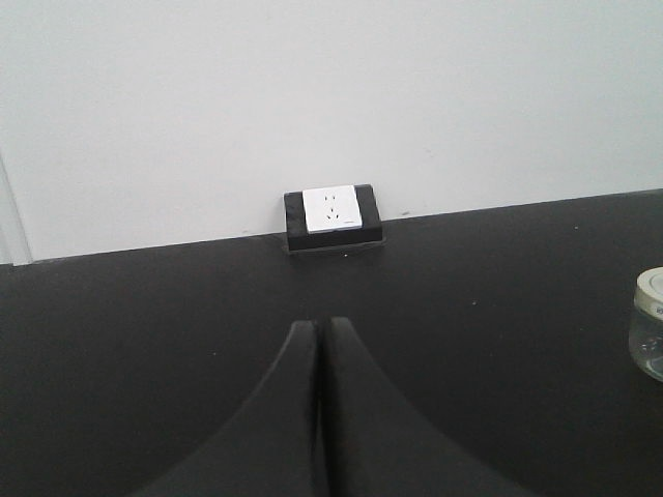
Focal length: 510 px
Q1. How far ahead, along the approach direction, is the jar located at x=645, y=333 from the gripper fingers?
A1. Roughly 0.253 m ahead of the tips.

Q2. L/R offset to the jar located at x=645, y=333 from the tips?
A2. 0.267 m to the right, more or less.

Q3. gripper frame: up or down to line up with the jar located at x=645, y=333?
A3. It's down in the gripper's frame.

